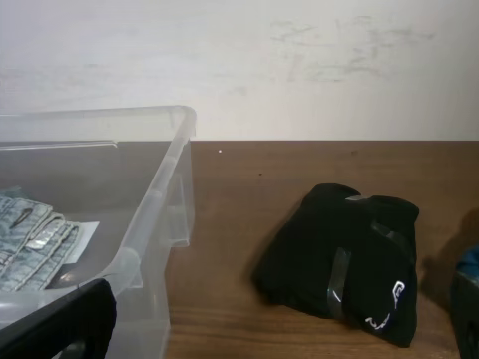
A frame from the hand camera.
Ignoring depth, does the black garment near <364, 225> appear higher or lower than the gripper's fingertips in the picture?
The black garment near <364, 225> is higher in the picture.

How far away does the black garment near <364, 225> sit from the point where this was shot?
I'd say 0.308 m.

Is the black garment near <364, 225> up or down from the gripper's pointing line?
Move the gripper down.

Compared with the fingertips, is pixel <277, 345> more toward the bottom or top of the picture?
Pixel <277, 345> is closer to the bottom edge than the fingertips.

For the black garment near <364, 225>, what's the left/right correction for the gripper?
From here, 0.091 m right.

